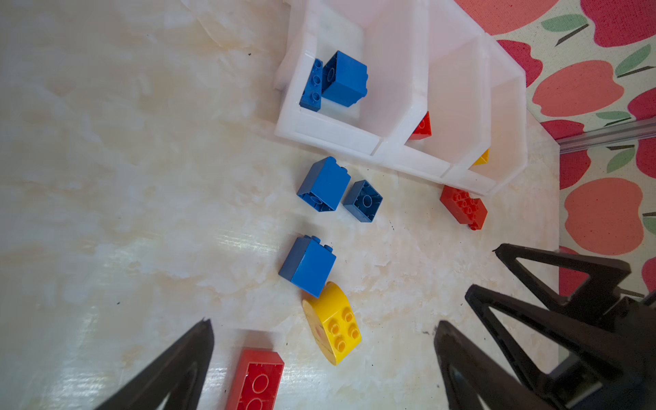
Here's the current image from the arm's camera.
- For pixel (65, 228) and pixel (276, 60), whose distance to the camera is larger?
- Pixel (276, 60) is further.
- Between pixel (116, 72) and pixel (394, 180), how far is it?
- Close to 29 cm.
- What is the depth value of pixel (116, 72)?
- 17 cm from the camera.
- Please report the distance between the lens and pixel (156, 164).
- 17 cm or so.
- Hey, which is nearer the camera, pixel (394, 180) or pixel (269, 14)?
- I'd say pixel (269, 14).
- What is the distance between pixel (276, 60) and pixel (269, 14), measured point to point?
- About 4 cm.
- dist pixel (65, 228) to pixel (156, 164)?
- Best guess: 6 cm.
